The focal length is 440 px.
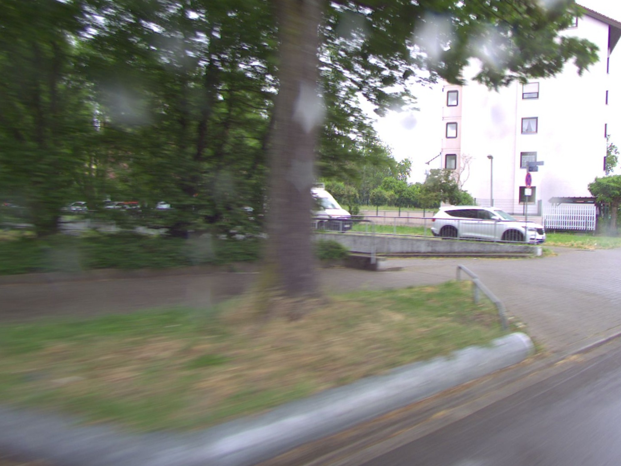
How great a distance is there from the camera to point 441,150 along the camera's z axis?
38.7 metres

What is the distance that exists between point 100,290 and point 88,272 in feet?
3.48

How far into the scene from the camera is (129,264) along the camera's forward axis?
8525 mm

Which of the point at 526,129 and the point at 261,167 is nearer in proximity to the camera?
the point at 261,167

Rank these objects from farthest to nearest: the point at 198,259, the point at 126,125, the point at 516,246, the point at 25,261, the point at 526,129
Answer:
1. the point at 526,129
2. the point at 516,246
3. the point at 126,125
4. the point at 198,259
5. the point at 25,261

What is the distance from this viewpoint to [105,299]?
6584 mm

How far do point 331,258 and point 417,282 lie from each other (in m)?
2.63

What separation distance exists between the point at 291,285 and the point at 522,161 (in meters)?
32.6

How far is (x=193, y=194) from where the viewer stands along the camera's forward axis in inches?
432

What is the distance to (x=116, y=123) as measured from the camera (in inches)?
452

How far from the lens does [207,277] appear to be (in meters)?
8.80

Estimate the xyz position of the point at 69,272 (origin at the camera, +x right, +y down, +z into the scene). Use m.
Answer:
(-4.08, 0.63, 7.98)

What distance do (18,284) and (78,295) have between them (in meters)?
1.44

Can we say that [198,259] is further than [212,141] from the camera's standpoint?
No

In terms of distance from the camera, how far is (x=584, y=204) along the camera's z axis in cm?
2898

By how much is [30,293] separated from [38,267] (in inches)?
41.4

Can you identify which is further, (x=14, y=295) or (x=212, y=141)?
(x=212, y=141)

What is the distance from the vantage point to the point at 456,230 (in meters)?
19.0

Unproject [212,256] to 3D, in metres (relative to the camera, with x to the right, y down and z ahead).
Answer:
(-2.00, 0.47, 9.42)

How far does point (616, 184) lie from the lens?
26.8 m

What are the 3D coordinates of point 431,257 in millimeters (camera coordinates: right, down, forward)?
(4778, 902, 17057)

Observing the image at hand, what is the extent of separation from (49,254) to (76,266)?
1.52ft

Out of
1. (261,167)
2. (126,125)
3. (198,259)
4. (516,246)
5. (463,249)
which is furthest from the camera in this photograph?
(463,249)
